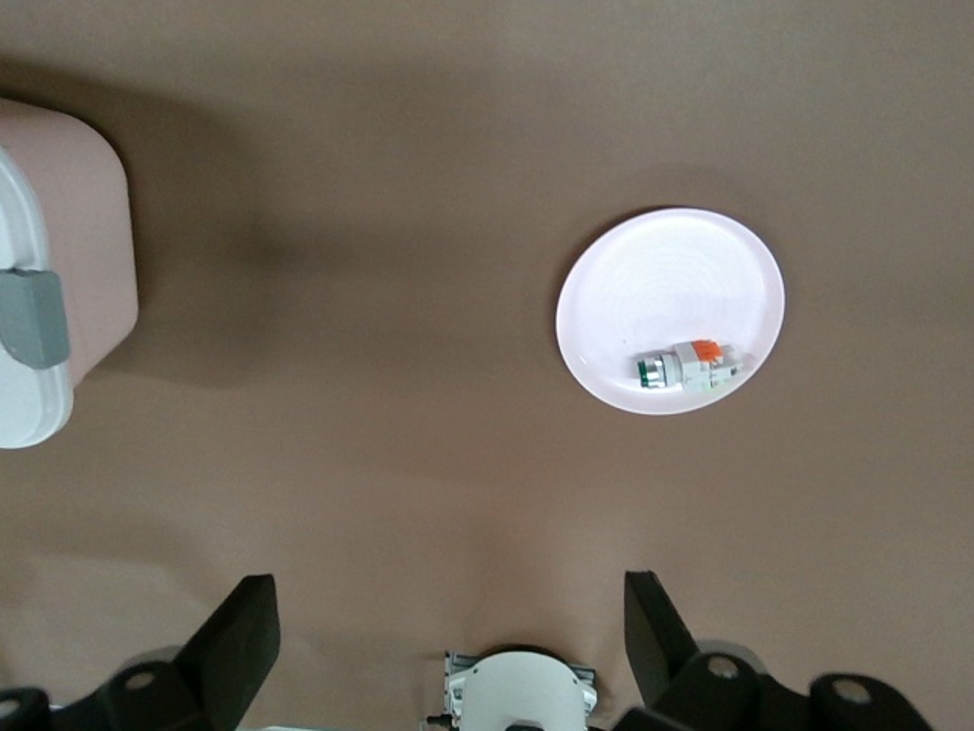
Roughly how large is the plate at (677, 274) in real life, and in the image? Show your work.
True span ≈ 18.6 cm
Edge pixels: (566, 363), (773, 260)
Span in the image = √((773 - 566)² + (363 - 260)²) = 231 px
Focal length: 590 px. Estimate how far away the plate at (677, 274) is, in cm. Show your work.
Distance = focal length × true span / span in the image = 590 × 18.6 / 231 = 47.5 cm
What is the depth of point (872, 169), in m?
0.440
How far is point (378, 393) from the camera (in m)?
0.559
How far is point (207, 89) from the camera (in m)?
0.440
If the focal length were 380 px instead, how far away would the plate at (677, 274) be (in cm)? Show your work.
Distance = focal length × true span / span in the image = 380 × 18.6 / 231 = 30.6 cm
